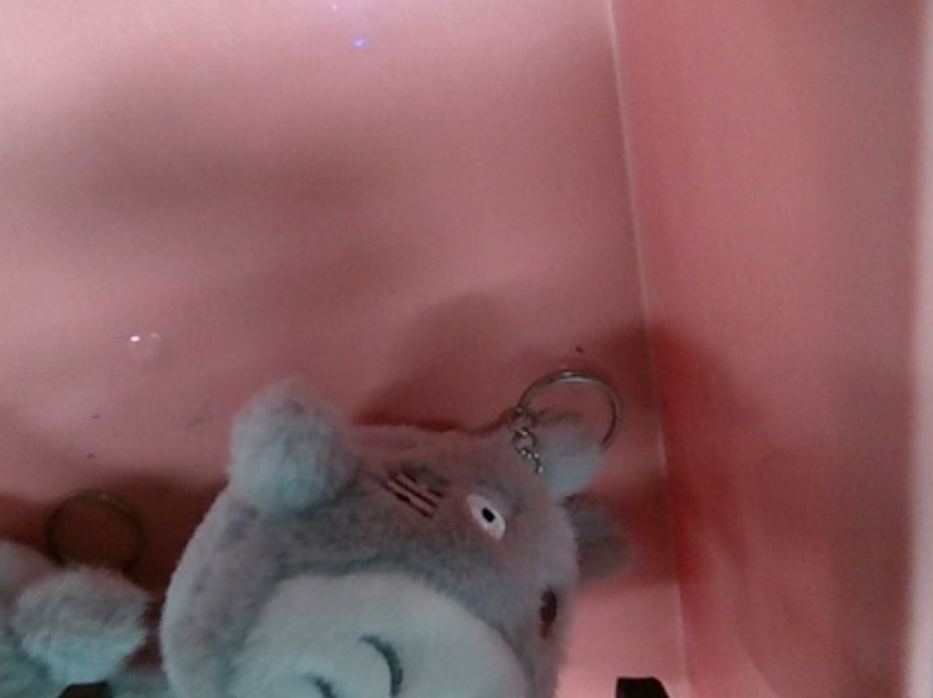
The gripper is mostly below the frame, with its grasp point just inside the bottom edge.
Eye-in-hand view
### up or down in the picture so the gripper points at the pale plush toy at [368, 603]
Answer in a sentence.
In the camera picture, the jaws need to travel toward the pale plush toy at [368, 603] by going up.

